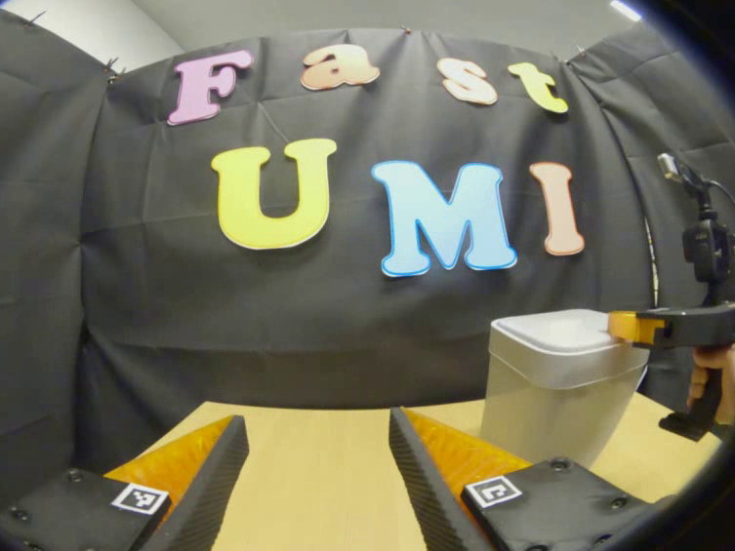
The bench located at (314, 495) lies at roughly 37.6 centimetres from the camera.
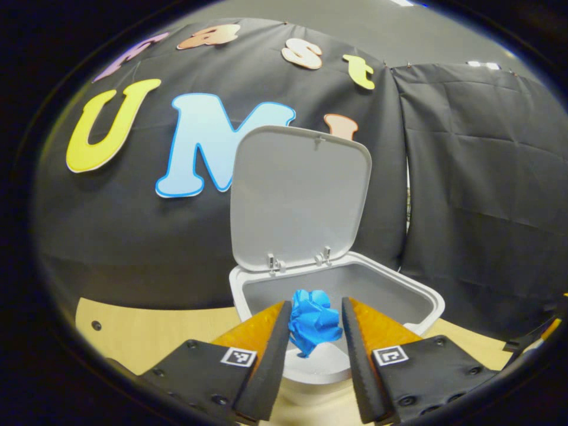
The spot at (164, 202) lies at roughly 39.4 centimetres from the camera.
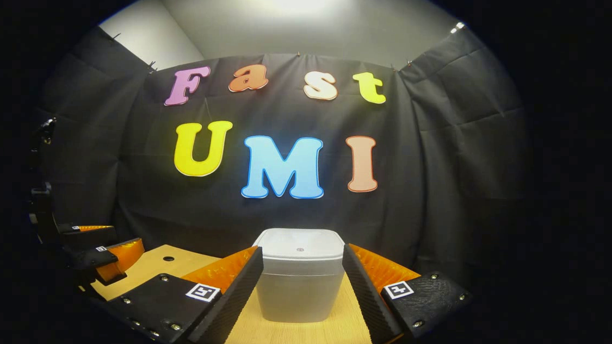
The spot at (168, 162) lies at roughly 63.7 centimetres from the camera.
